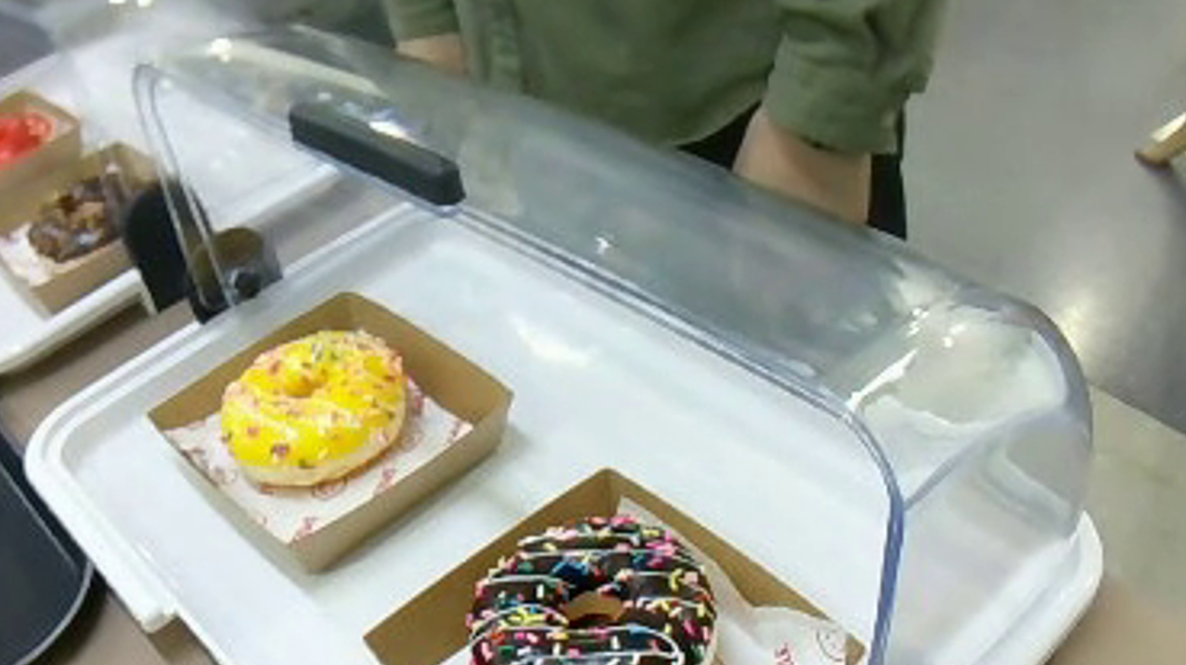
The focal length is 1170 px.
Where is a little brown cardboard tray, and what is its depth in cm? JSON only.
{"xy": [348, 509], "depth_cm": 51.5}
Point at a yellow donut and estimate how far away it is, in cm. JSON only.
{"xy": [319, 403], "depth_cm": 51.8}
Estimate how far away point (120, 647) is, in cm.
50.3
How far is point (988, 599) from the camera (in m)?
0.35
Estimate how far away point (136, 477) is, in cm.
57.0
